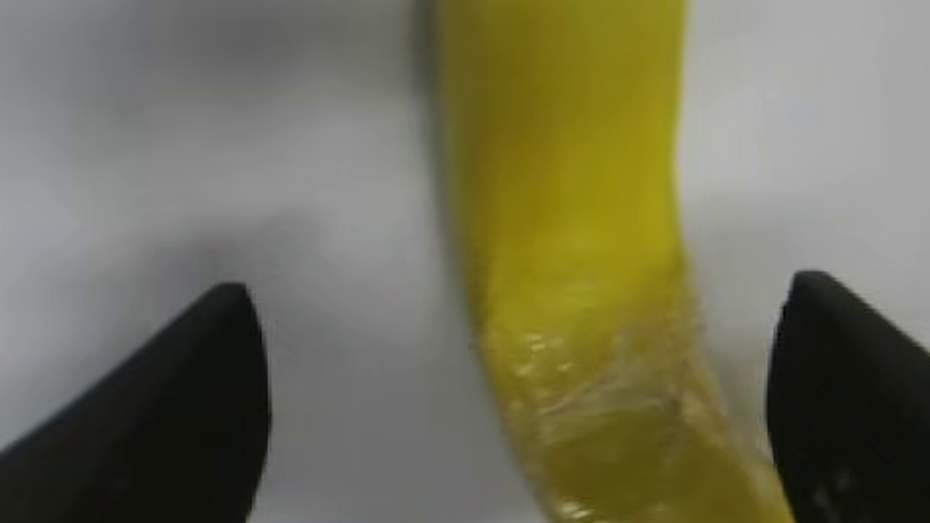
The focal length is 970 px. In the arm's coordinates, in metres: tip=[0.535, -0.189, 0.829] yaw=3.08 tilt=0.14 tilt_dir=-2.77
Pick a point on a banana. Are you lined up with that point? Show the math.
Banana: at (581, 252)
Going straight down, the gripper lands at: (511, 305)
Gap right in the picture ≈ 0.010 m
Gap up in the picture ≈ 0.007 m
Picture right, in the arm's axes = (cos(yaw), sin(yaw)) = (cos(3.08), sin(3.08)) = (-0.998, 0.062)
Picture up, in the arm's axes = (-sin(yaw), cos(yaw)) = (-0.062, -0.998)
Move = gap right × picture right + gap up × picture up = 0.010 × (-0.998, 0.062) + 0.007 × (-0.062, -0.998) = (-0.010, -0.006) m
Goal = tip + move = (0.535, -0.189) + (-0.010, -0.006) = (0.525, -0.195) m
Distance to move = √((-0.010)² + (-0.006)²) = 0.012 m
Lined up (within 0.02 m)? 0.012 < 0.02, so yes
